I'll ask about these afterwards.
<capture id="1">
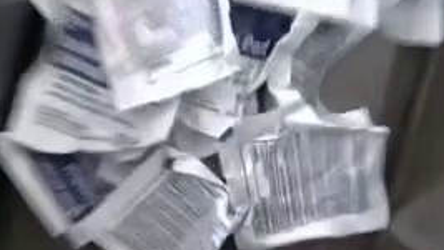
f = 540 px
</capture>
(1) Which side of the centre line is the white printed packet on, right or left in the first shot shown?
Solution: right
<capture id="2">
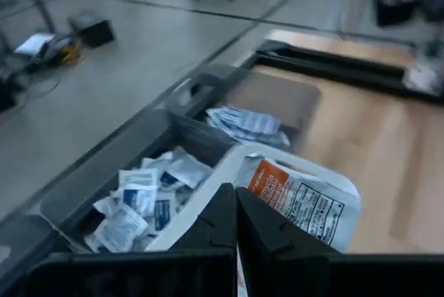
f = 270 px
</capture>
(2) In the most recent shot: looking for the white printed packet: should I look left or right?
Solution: left
